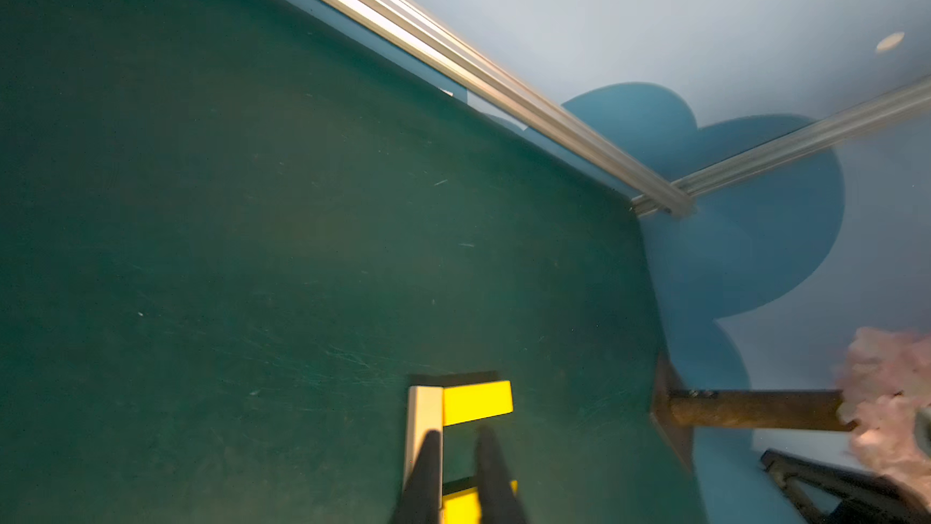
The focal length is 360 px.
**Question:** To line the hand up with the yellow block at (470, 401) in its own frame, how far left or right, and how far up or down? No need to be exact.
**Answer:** right by 0.01 meters; down by 0.22 meters

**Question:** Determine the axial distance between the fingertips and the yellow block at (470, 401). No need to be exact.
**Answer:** 0.17 meters

